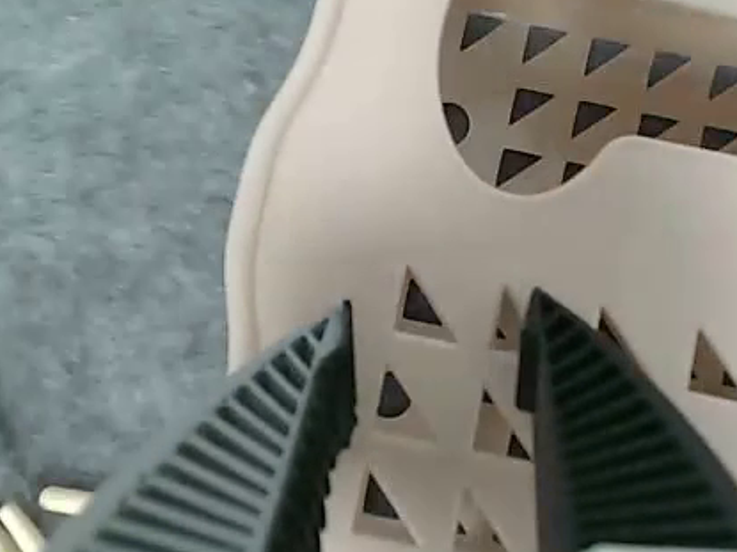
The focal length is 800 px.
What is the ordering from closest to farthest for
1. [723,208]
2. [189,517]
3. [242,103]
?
1. [189,517]
2. [723,208]
3. [242,103]

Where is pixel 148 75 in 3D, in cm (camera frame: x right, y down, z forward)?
(-6.0, -5.5, 22.5)

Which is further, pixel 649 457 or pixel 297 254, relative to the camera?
pixel 297 254

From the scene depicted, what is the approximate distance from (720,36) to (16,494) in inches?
8.24

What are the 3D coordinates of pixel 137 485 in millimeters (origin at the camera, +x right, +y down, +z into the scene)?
(-26, 24, 96)

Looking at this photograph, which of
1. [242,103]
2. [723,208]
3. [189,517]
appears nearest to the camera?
[189,517]

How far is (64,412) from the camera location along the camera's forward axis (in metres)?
0.225

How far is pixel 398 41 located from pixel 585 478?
0.097 m

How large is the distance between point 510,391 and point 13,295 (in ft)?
0.483

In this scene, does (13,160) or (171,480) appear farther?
(13,160)

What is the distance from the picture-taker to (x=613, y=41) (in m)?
0.178

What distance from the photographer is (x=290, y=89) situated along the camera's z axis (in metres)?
0.158

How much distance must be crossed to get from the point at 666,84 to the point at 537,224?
2.41 inches

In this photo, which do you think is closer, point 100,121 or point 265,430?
point 265,430

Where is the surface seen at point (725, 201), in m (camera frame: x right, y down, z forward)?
(0.067, -0.014, 0.146)

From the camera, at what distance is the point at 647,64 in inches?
7.00

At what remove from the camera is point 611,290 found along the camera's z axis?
0.145 metres

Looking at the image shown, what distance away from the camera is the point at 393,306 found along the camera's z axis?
0.150 meters

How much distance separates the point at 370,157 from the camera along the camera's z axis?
15.6cm

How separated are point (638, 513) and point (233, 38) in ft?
0.580

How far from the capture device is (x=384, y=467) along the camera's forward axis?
0.143m

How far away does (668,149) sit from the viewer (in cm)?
14.7

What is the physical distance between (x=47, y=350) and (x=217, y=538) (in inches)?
6.02
